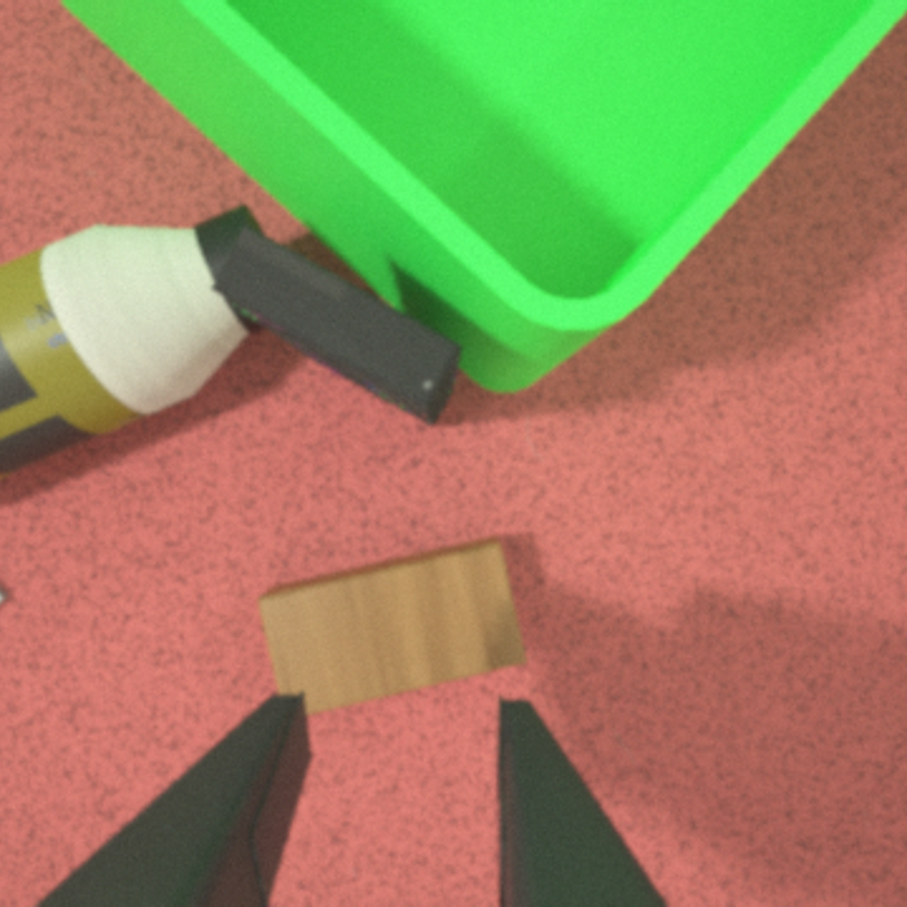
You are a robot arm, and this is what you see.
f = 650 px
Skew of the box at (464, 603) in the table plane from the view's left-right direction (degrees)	13
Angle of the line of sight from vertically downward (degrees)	1
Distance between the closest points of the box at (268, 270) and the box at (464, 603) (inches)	1.4
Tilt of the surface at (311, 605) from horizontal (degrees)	0
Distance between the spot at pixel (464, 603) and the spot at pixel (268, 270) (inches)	4.1
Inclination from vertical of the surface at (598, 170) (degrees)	90
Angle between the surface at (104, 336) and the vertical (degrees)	68
